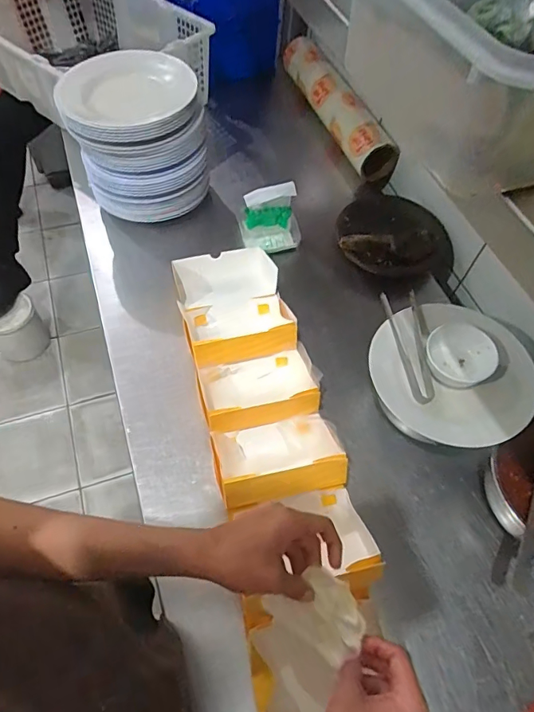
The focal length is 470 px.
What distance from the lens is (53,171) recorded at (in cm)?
217.7

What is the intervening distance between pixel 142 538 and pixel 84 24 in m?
1.386

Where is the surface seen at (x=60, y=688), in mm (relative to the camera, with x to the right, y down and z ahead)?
(-122, 197, 276)

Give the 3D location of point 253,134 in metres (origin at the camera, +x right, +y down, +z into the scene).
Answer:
(-0.030, -0.513, 1.080)

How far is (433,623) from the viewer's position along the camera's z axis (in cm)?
57.2

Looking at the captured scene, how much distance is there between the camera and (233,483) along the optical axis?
55.5 cm

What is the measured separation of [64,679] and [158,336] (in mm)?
545

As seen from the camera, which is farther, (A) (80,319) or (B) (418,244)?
(A) (80,319)

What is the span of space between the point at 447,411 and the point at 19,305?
57.54 inches

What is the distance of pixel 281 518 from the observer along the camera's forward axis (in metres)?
0.433

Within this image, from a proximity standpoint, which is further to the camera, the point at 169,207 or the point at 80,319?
the point at 80,319

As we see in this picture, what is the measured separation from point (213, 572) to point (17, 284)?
1.508 m

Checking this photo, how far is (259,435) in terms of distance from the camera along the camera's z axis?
0.668 meters

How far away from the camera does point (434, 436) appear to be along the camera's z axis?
59.6 centimetres

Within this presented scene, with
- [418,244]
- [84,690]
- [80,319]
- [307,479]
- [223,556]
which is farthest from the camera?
[80,319]

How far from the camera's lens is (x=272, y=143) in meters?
1.087

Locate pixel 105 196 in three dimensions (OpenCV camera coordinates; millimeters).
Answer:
(-296, -293, 855)

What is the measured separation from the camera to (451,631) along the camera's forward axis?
22.42 inches

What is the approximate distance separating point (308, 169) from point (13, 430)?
4.210 feet

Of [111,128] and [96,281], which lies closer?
[111,128]

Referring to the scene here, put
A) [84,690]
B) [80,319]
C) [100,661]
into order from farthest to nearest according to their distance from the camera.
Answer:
[80,319], [100,661], [84,690]

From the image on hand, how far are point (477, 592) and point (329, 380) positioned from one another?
358mm

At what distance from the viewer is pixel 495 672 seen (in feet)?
1.792
